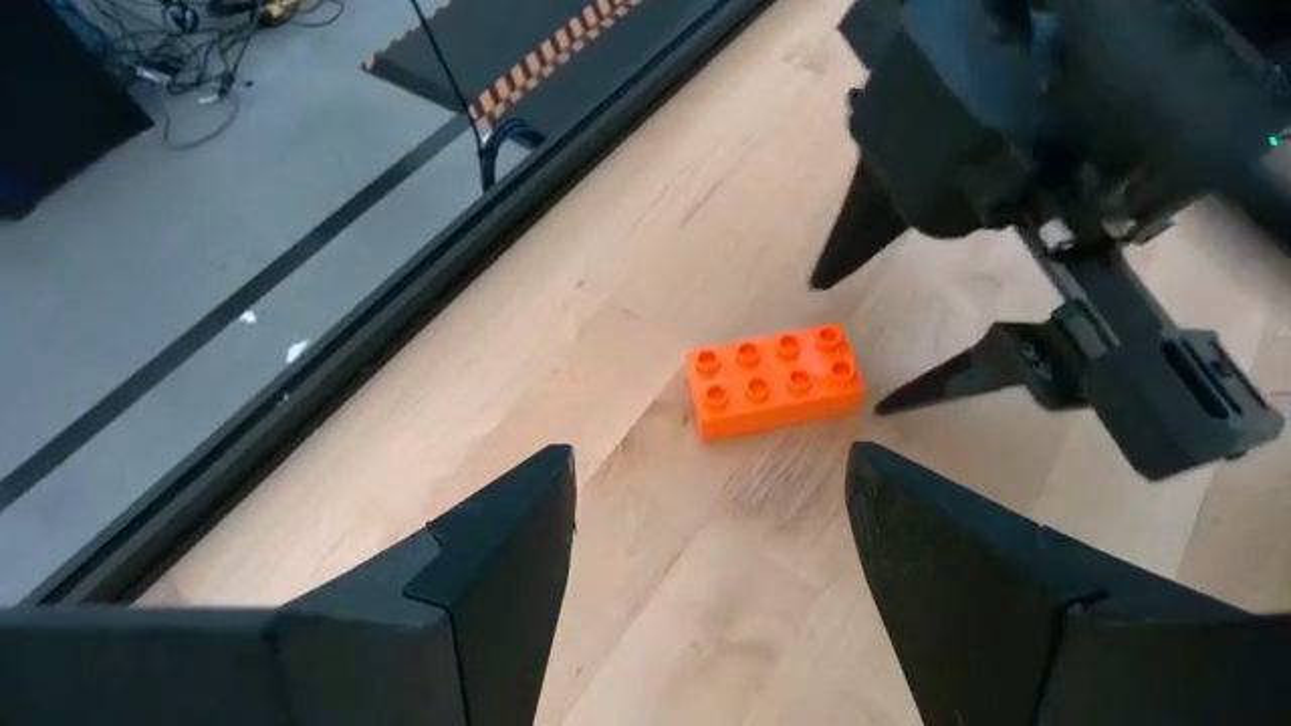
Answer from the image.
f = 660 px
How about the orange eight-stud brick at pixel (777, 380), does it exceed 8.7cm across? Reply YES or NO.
NO
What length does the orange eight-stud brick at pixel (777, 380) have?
Roughly 6.3cm
